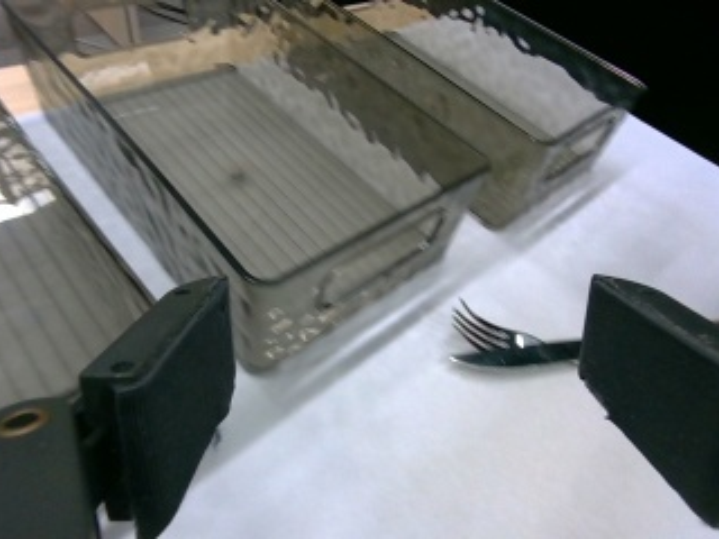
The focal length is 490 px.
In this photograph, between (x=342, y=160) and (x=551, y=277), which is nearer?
(x=551, y=277)

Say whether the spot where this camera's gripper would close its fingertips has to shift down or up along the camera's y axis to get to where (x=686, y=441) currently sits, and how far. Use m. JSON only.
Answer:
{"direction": "down", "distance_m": 0.019}

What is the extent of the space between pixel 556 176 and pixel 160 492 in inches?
13.43

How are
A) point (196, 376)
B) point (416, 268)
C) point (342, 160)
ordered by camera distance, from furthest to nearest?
1. point (342, 160)
2. point (416, 268)
3. point (196, 376)

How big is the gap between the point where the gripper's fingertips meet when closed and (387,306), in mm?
171

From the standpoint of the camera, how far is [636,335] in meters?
0.08

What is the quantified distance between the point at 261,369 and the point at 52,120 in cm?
22.3

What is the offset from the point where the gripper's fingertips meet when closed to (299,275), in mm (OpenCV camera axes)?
(-36, -5, 80)

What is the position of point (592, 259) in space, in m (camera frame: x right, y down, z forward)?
(0.166, -0.007, 0.344)

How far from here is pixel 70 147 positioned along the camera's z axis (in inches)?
12.33

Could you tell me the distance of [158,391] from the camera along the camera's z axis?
6.8 centimetres

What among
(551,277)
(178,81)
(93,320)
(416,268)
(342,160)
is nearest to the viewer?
(93,320)

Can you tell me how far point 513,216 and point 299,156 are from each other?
158mm

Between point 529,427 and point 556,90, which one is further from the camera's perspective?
point 556,90

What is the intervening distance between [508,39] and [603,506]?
0.38 m

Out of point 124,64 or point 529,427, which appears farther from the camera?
point 124,64

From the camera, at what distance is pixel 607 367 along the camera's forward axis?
89mm

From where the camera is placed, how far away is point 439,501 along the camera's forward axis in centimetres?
21.9

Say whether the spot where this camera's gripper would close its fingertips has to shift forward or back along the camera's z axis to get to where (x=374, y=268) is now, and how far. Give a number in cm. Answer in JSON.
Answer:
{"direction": "forward", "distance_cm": 13.2}

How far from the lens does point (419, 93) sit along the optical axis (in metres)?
0.33

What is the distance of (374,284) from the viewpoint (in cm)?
25.8

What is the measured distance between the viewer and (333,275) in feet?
0.70

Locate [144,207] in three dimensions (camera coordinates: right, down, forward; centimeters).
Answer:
(-10.9, -3.2, 25.1)

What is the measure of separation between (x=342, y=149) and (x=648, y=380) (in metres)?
0.30

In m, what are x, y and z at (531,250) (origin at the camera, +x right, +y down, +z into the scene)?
(0.120, -0.013, 0.338)

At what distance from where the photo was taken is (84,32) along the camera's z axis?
1.072ft

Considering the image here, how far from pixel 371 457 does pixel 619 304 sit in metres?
0.17
